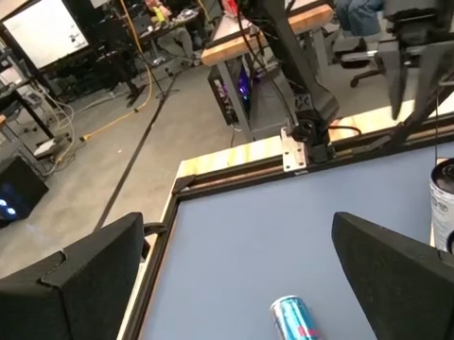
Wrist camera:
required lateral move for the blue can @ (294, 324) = right
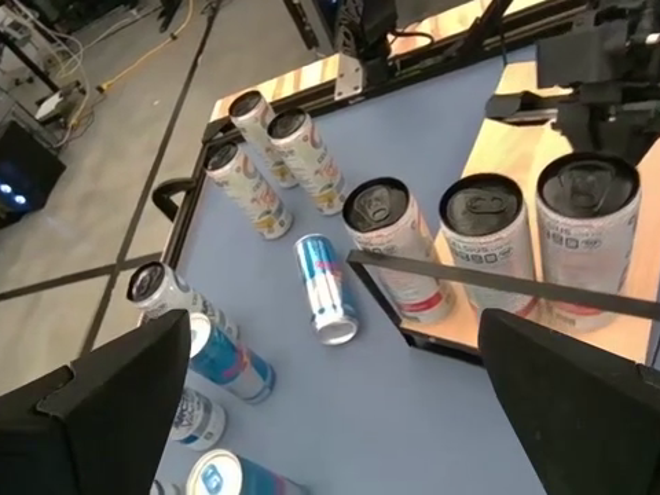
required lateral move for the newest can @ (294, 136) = left
